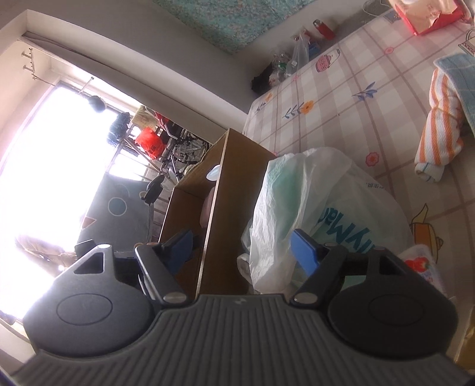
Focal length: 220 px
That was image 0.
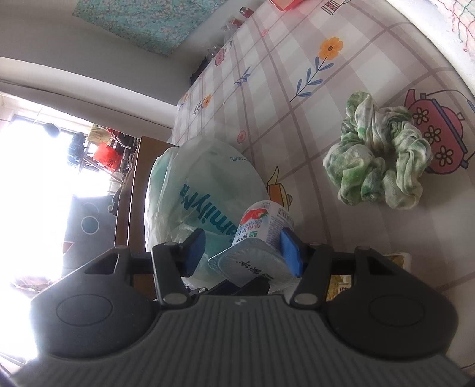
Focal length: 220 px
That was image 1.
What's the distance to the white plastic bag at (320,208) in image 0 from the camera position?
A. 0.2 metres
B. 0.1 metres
A
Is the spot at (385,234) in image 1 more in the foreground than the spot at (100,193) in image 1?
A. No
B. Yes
B
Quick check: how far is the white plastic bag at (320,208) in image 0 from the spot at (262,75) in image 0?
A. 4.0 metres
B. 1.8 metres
B
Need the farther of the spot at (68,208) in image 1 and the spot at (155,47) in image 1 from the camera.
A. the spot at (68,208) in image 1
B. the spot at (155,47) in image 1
A
